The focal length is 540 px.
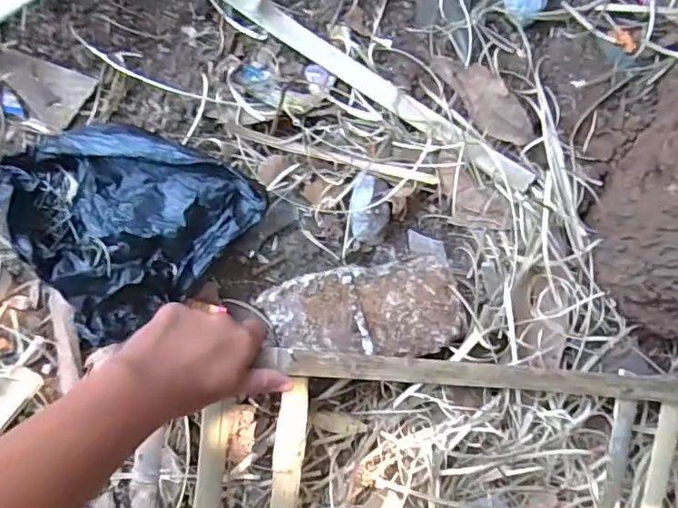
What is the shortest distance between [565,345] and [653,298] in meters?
0.09

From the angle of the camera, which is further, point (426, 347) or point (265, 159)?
point (265, 159)

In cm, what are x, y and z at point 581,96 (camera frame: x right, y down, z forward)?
(24.4, -15.9, 53.4)

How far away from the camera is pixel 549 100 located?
533mm

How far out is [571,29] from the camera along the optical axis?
54.7 cm

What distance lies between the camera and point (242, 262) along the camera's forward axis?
0.53 m

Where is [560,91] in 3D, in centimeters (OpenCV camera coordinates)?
(22.5, -16.6, 54.0)

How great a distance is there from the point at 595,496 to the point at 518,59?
430 mm

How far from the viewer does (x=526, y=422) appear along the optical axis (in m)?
0.49

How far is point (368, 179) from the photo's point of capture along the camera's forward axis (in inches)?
20.25

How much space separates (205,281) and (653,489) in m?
0.46

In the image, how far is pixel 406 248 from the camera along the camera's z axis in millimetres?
538

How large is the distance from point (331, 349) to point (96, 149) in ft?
0.87

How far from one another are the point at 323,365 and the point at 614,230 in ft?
0.92

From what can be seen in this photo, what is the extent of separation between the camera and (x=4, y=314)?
49.2cm

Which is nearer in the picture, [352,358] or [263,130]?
[352,358]

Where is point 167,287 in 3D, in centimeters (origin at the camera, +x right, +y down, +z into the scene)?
(-15.4, 3.0, 49.1)

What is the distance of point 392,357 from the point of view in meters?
0.46

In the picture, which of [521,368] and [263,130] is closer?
[521,368]

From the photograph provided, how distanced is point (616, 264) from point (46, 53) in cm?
56.9

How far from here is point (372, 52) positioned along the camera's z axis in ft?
1.79
